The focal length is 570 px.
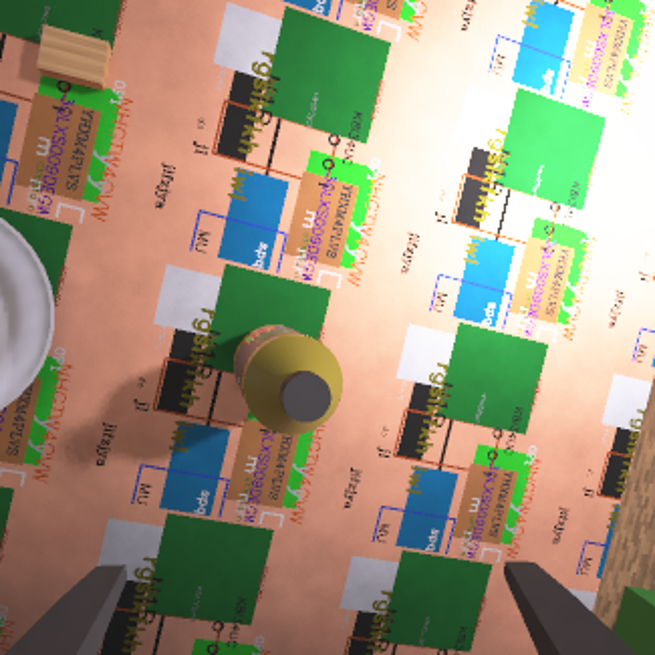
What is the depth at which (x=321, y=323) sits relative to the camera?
495 millimetres

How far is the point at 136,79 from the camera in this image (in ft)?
1.464

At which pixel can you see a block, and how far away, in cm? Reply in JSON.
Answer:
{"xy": [73, 57], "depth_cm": 42.0}

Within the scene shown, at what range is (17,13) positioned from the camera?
0.423 meters

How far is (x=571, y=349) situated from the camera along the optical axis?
55.3 cm

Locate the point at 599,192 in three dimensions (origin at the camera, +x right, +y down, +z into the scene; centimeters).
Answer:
(25.3, -12.5, 54.8)

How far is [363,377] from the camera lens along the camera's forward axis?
1.663ft

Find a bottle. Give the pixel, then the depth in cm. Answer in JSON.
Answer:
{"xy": [287, 377], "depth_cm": 35.1}

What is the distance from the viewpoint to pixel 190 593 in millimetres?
484

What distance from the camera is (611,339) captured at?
562mm

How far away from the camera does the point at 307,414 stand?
0.344 metres

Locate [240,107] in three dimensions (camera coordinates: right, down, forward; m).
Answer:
(-0.072, -0.179, 0.466)
